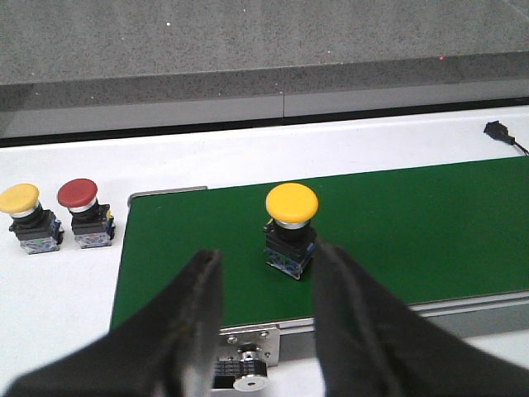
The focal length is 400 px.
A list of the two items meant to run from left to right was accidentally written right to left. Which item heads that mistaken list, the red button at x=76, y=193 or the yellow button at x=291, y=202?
The yellow button.
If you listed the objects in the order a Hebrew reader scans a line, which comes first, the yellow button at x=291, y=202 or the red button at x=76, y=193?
The yellow button.
